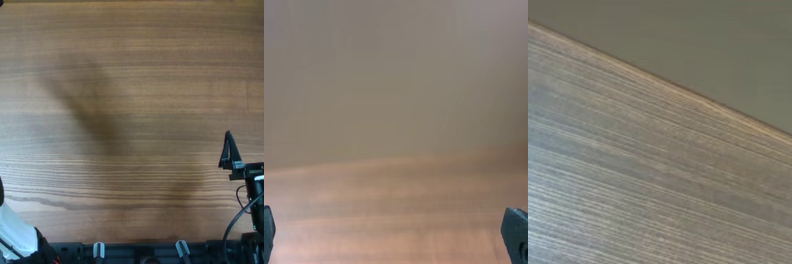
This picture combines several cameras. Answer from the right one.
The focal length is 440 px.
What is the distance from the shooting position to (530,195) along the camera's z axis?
1.314 feet

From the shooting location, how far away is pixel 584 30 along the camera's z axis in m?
0.448

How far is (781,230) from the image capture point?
427 millimetres

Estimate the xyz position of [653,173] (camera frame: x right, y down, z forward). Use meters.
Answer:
(-0.004, 0.040, 0.428)

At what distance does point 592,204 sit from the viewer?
0.406 meters

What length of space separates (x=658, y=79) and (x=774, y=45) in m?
0.146

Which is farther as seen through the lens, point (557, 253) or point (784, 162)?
point (784, 162)

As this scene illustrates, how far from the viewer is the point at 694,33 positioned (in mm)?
388

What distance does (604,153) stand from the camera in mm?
428

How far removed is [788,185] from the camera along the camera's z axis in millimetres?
448

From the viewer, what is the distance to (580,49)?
0.467 metres

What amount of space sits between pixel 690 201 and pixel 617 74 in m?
0.151

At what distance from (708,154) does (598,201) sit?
117 mm

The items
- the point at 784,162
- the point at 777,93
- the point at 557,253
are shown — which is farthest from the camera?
the point at 784,162

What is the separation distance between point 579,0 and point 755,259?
0.289m

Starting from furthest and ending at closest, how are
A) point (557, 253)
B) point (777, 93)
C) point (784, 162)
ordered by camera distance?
1. point (784, 162)
2. point (777, 93)
3. point (557, 253)

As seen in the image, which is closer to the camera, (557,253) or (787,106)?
(557,253)

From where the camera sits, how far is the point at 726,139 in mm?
457

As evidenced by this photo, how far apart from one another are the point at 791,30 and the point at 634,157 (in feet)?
0.618

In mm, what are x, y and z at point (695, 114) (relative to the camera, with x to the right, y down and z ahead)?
(39, -18, 461)

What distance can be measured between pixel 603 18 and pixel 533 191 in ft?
0.547

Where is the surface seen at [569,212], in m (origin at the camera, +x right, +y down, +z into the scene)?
(-0.076, 0.070, 0.400)

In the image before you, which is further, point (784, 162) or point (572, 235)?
point (784, 162)
